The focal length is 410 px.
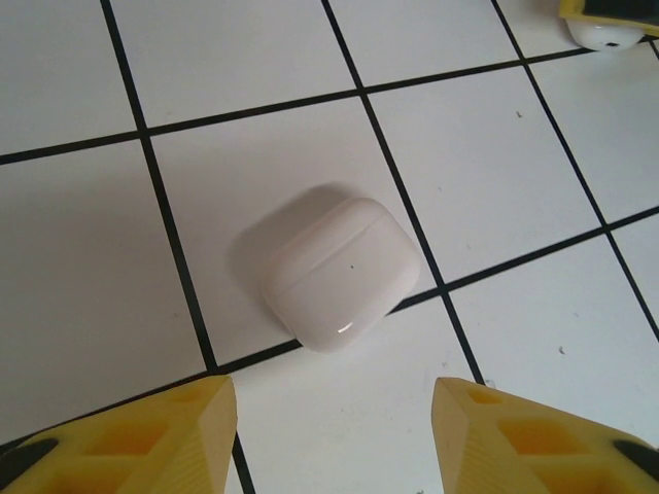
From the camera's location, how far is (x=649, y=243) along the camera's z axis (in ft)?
0.685

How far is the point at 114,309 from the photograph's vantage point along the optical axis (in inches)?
5.76

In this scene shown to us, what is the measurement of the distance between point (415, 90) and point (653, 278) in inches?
6.02

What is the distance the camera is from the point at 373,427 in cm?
15.6

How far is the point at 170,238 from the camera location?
0.157m

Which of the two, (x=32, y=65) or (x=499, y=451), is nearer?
(x=499, y=451)

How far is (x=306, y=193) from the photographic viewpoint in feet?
0.571

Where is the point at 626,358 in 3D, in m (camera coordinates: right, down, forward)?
(0.140, 0.051, 0.188)

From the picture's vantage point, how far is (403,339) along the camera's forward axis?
0.548 ft

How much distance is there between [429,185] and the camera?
0.618 feet

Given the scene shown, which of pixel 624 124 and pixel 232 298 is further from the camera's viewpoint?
pixel 624 124

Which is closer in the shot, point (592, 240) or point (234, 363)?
point (234, 363)

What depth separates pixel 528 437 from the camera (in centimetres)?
6.6

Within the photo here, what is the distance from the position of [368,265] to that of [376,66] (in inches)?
4.19

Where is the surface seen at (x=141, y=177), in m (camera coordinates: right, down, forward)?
(-0.074, -0.028, 0.160)

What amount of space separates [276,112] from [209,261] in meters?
0.073

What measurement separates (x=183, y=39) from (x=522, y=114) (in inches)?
6.71

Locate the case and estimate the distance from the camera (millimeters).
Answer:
(340, 272), 150 millimeters
